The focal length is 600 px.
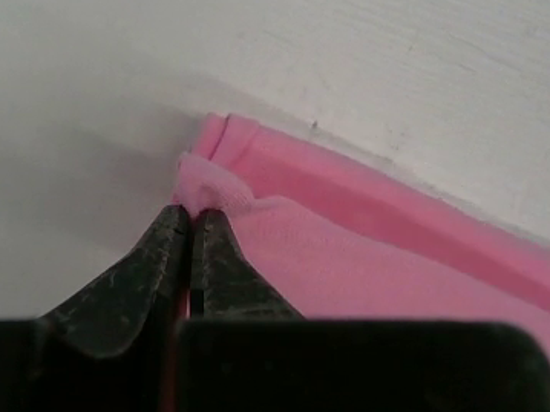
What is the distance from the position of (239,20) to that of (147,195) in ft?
0.24

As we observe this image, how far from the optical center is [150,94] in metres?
0.22

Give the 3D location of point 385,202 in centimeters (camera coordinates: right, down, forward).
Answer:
(3.9, -0.1, 22.3)

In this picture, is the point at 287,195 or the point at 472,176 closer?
the point at 287,195

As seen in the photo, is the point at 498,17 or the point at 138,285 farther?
the point at 498,17

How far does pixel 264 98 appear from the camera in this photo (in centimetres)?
22.3

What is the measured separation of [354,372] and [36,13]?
0.691 ft

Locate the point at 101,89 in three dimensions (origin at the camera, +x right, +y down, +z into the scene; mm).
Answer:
(-63, -42, 213)

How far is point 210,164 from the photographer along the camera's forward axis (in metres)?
0.21

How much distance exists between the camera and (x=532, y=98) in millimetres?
239

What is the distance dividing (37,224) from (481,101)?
6.82 inches

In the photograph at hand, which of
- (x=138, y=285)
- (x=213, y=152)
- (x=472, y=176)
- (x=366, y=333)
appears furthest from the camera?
(x=472, y=176)

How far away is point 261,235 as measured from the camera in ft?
0.68

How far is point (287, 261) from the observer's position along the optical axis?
210 mm

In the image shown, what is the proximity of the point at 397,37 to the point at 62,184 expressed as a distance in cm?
13.7

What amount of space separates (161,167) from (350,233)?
2.84 inches

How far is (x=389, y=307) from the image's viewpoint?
21.9 cm

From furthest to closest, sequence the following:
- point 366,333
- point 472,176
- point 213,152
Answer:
1. point 472,176
2. point 213,152
3. point 366,333

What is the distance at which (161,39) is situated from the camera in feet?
0.70

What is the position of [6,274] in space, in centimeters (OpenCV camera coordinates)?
(-9.7, 2.5, 21.2)

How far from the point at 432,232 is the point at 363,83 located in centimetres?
6.0

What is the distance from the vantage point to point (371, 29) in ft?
0.75
